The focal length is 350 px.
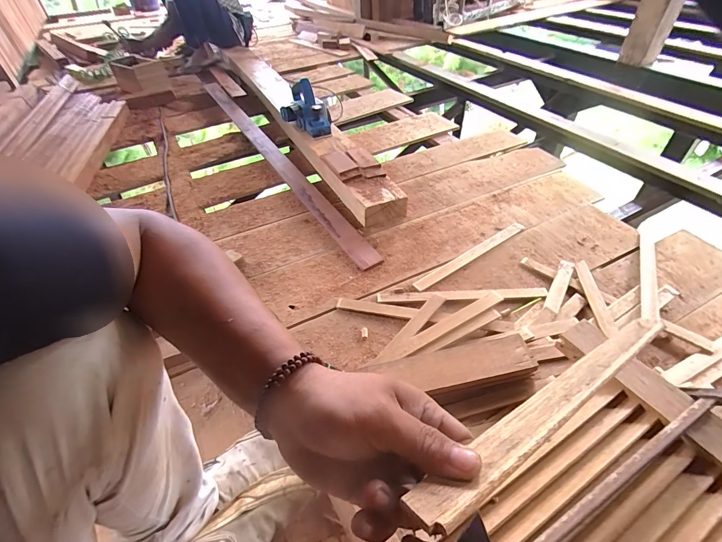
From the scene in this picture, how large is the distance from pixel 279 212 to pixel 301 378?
2.990ft

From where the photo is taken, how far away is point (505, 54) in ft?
7.037

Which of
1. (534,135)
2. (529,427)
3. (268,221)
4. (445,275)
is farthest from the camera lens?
(534,135)

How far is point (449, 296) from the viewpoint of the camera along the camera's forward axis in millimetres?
814

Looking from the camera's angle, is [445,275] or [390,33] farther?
[390,33]

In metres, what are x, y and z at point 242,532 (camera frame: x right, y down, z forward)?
(-0.149, 0.329, 0.444)

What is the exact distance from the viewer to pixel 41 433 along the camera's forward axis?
0.234 metres

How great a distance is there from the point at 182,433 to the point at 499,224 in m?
0.911

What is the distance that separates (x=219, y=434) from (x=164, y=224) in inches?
18.48

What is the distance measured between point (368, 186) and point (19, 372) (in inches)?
35.39

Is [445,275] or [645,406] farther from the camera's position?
[445,275]

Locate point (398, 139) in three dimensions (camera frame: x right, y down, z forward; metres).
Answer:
(0.146, -0.508, 1.370)

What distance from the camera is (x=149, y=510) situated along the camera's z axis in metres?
0.355

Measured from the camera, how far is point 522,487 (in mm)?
454

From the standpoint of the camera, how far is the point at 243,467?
54.1 centimetres

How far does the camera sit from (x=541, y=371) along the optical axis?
636 mm

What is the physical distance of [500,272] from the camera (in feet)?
2.881

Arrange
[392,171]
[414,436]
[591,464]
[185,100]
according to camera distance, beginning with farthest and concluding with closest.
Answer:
[185,100]
[392,171]
[591,464]
[414,436]

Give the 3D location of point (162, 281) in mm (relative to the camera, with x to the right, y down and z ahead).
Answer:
(-162, 9, 289)

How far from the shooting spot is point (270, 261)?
934mm

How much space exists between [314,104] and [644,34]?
1.810 m

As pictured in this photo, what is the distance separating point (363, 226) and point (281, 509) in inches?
27.75

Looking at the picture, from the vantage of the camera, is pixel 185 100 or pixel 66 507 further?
pixel 185 100
